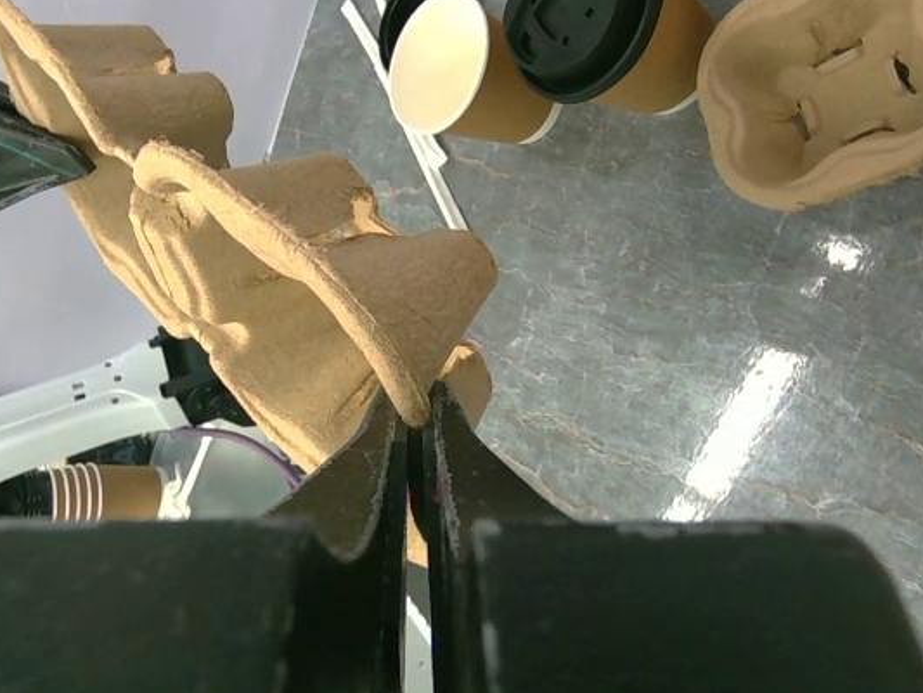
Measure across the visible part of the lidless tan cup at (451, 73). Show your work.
Physical size ≈ 9.7 cm
Edges: (410, 16), (499, 141)
Size in pixels = sqrt((499 - 410)^2 + (141 - 16)^2) = 153 px
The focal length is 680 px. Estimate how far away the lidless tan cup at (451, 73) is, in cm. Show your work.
Depth = focal length * physical size / size in pixels = 680 * 9.7 / 153 = 43.1 cm
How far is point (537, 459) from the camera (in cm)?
45.1
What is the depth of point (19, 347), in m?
0.788
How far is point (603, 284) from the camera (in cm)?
42.3
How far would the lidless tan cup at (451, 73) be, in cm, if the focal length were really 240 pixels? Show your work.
Depth = focal length * physical size / size in pixels = 240 * 9.7 / 153 = 15.2 cm
